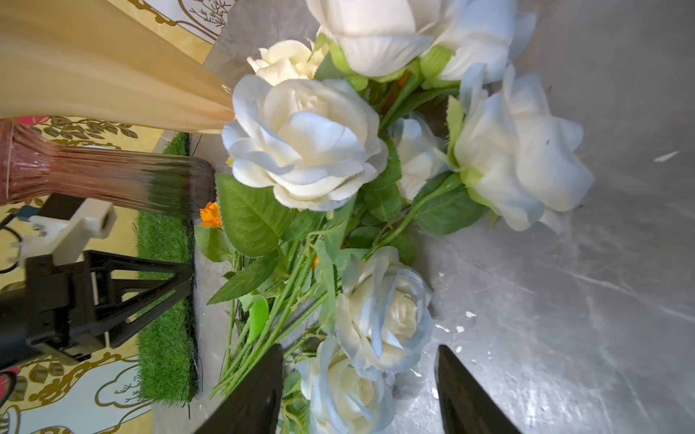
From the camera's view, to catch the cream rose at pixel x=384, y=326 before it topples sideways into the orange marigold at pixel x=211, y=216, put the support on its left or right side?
left
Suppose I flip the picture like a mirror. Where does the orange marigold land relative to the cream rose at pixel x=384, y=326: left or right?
right
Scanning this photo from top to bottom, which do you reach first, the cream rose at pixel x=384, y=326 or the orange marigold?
the orange marigold
